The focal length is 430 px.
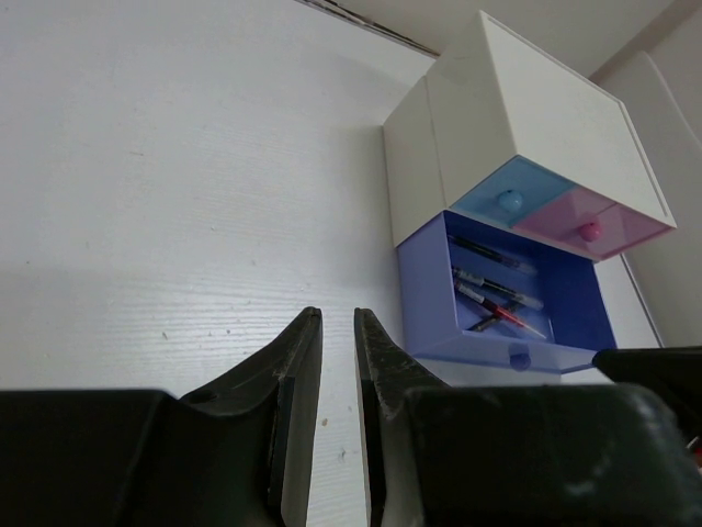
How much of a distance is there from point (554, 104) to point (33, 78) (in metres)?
0.42

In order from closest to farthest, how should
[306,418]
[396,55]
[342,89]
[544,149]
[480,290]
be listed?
[306,418] → [544,149] → [480,290] → [342,89] → [396,55]

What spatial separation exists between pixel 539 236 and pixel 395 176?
0.517ft

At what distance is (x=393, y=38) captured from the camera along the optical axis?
620 millimetres

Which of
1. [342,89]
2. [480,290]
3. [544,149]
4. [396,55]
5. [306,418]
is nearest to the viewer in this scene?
[306,418]

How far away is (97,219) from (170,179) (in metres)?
0.06

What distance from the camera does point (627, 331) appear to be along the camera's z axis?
602 millimetres

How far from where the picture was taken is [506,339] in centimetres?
34.9

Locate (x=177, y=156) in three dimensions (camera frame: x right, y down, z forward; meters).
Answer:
(-0.145, -0.093, 0.350)

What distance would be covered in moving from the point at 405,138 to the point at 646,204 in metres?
0.24

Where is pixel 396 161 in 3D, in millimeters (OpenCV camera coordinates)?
(46, -115, 461)

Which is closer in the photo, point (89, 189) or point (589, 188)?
point (89, 189)

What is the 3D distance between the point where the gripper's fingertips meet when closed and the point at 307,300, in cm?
21.0

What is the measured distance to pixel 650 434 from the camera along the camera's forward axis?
1.24 inches

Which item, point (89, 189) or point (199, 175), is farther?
point (199, 175)

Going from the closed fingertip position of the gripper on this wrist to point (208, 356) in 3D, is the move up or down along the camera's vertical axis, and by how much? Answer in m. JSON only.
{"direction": "down", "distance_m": 0.044}

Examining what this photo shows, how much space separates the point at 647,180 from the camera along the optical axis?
424mm

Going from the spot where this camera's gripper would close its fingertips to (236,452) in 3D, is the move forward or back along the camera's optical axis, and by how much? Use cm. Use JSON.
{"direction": "back", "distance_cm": 9.9}

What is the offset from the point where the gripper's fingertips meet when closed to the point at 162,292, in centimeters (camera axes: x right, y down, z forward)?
(-12.8, 0.0, 15.0)

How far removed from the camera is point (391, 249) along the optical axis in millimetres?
429

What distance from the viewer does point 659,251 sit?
2.300 feet

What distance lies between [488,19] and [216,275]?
1.078 feet

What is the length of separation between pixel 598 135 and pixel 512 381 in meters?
0.25

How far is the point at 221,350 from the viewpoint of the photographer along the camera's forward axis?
0.30 meters

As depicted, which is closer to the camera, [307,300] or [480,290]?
[307,300]

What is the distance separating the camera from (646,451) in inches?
1.21

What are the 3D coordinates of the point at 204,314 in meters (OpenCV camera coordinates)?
(-0.107, 0.032, 0.308)
